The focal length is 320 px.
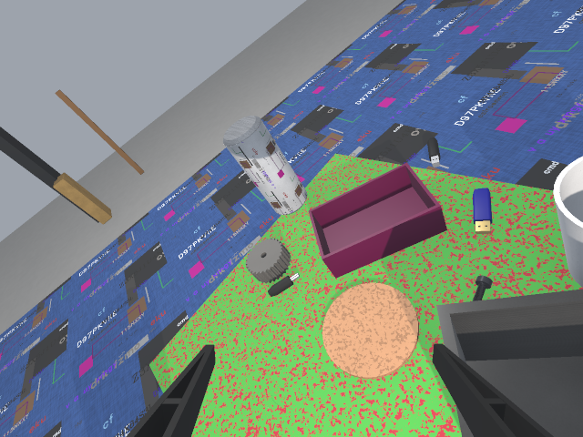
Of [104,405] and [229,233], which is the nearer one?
[104,405]

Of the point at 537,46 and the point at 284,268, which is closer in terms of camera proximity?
the point at 284,268

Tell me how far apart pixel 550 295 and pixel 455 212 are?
6.51 inches

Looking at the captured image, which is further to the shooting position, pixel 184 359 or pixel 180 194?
pixel 180 194

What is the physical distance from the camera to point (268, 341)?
1.090ft

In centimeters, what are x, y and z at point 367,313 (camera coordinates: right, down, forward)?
(7.0, 8.7, 29.7)

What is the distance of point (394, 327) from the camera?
0.28 metres

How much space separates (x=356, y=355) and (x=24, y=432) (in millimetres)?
456

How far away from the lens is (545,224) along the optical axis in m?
0.28

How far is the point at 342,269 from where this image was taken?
0.34 meters

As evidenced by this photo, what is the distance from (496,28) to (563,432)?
21.75 inches

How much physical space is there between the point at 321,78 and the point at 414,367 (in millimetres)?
615

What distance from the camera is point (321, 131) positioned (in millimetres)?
557

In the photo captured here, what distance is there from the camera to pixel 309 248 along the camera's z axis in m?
0.39

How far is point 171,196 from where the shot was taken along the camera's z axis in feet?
2.21

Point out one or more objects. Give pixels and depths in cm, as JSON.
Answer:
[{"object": "bin", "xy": [525, 353], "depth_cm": 21.6}, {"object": "USB stick", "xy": [482, 210], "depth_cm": 30.4}, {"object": "gear", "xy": [268, 260], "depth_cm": 37.7}, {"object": "coaster", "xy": [371, 330], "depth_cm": 28.5}, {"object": "can", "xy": [265, 164], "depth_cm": 38.8}, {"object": "plug", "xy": [282, 285], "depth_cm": 35.8}]

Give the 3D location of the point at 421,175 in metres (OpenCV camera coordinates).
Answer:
(0.153, -0.051, 0.381)

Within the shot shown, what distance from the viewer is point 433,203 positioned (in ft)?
1.00
